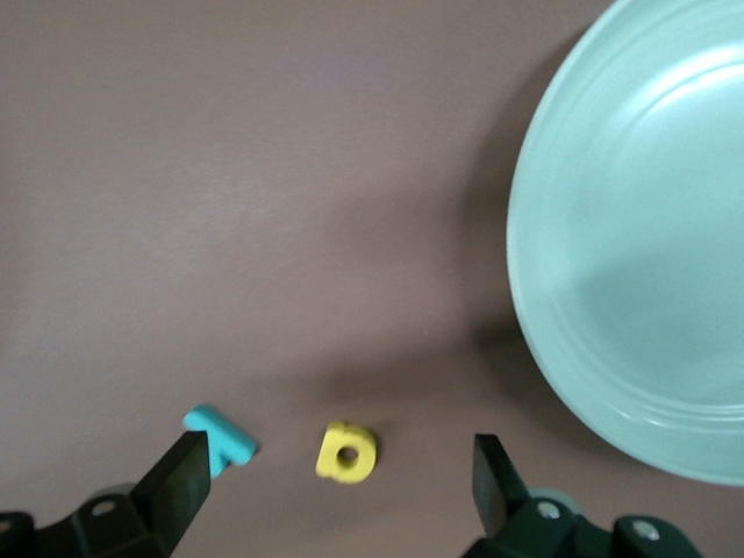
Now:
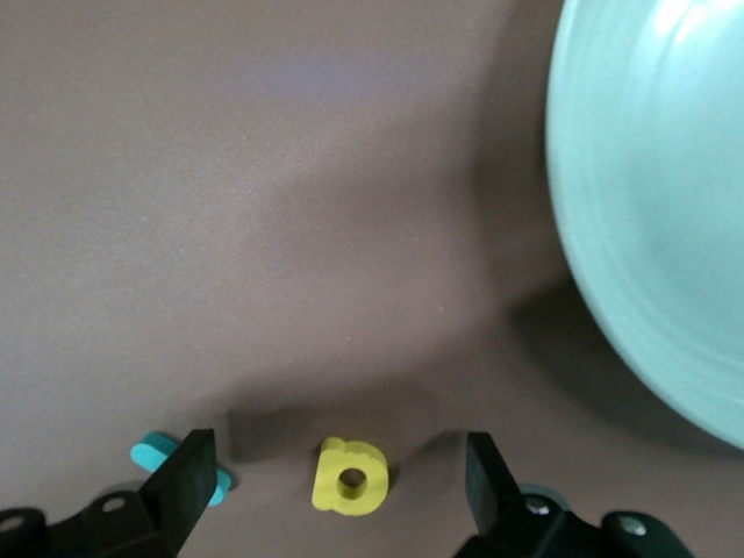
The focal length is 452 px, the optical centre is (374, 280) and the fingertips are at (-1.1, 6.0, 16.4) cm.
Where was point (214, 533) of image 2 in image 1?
[238, 488]
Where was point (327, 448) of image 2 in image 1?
[331, 429]
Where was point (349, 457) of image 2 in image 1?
[347, 437]
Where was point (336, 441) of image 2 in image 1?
[338, 424]
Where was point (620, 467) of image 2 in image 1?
[546, 461]
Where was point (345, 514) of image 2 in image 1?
[340, 481]
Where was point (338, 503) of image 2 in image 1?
[335, 473]
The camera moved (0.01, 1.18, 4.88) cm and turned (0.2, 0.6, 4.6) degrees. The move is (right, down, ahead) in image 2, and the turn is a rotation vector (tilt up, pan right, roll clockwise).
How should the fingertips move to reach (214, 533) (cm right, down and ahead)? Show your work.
In image 1: (238, 488)
Lens distortion: small
Corrected for the turn = (238, 488) rotated by (-0.2, -0.6, -4.6) degrees = (250, 501)
Shift in x = 250 − 214 = 36 px
Pixels from centre = 250 − 374 = -124 px
Depth = (focal length × move right − pixels from centre × move ahead) / shift = (452 × 0.01 − (-124) × 4.88) / 36 = (4.52 − (-605.12)) / 36 = 609.64 / 36 = 16.9 cm
Right of the camera ≈ -6.1 cm
Down from the camera ≈ 9.6 cm
From the fingertips = (right, down, depth) − fingertips = (-6.1, 9.6, 16.9) − (-1.1, 6.0, 16.4) = (-5.0, 3.6, 0.5) cm
Between the fingers? no
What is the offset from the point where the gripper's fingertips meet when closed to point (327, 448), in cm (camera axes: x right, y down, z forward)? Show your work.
In image 1: (331, 429)
Lens distortion: small
Corrected for the turn = (331, 429) rotated by (-0.2, -0.6, -4.6) degrees = (338, 434)
Shift in y = 434 − 448 = -14 px
Pixels from centre = 434 − 280 = 154 px
Depth = (focal length × move down − pixels from centre × move ahead) / shift = (452 × 1.18 − 154 × 4.88) / (-14) = (533.36 − 751.52) / (-14) = -218.16 / (-14) = 15.6 cm
Right of the camera = (x − centre x) × depth / focal length = (327 − 374) × 15.6 / 452 = -1.6 cm
Down from the camera = (y − centre y) × depth / focal length = (448 − 280) × 15.6 / 452 = 5.8 cm
From the fingertips = (right, down, depth) − fingertips = (-1.6, 5.8, 15.6) − (-1.1, 6.0, 16.4) = (-0.5, -0.2, -0.8) cm
Between the fingers? yes
